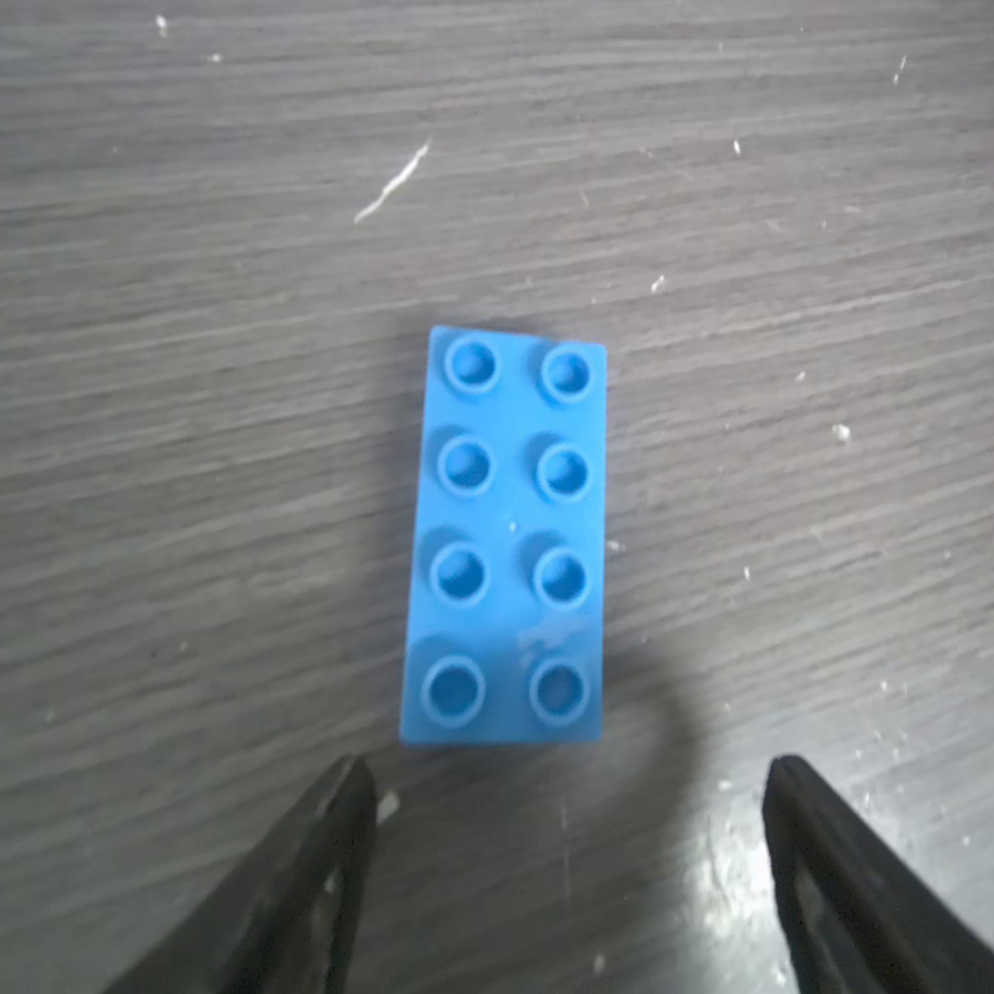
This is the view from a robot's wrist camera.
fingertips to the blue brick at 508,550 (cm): 4
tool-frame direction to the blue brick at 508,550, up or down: up
